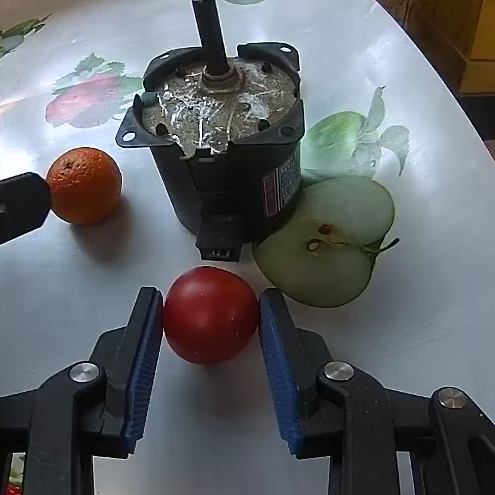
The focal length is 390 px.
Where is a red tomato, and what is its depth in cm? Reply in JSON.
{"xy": [209, 309], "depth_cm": 11.2}
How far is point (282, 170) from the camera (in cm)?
13.5
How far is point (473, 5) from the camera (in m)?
0.795
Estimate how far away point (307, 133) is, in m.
0.184
